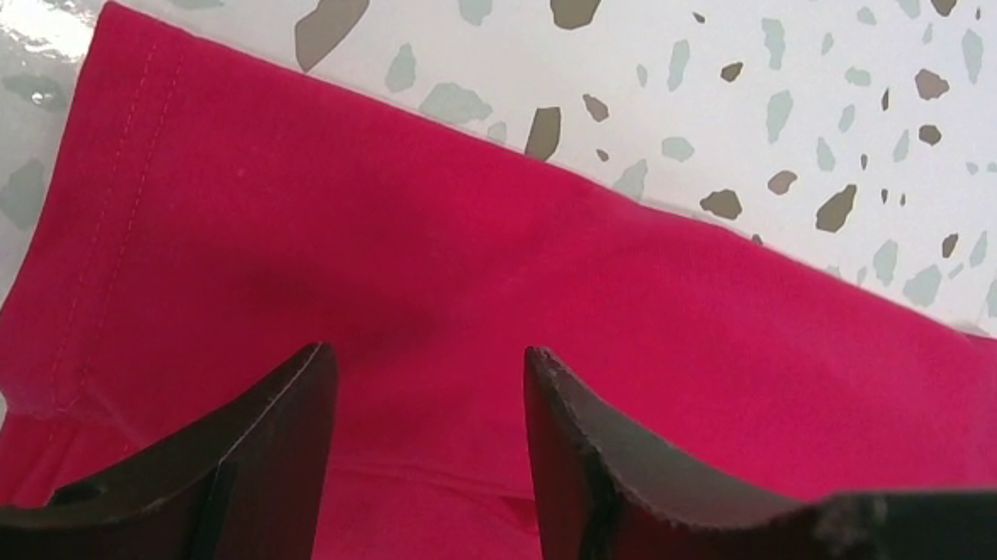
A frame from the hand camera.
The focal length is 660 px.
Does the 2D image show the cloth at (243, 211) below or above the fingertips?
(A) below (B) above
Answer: (B) above
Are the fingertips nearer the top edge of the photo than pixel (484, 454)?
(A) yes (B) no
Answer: (A) yes
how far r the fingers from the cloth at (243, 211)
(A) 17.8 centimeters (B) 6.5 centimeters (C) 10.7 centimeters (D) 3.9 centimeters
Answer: (B) 6.5 centimeters
